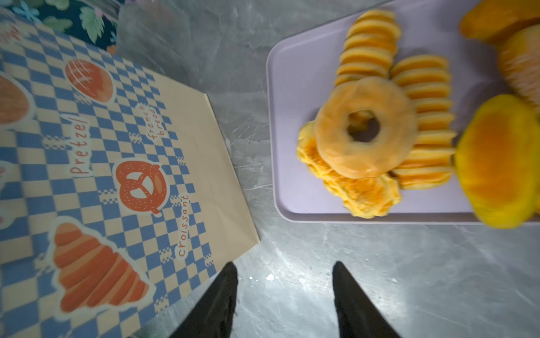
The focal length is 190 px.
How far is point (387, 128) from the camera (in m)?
0.202
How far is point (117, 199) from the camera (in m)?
0.165
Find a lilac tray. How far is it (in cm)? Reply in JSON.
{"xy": [291, 117], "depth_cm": 30.4}
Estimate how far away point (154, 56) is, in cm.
43.0
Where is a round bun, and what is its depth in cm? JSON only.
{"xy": [497, 164], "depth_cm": 18.2}
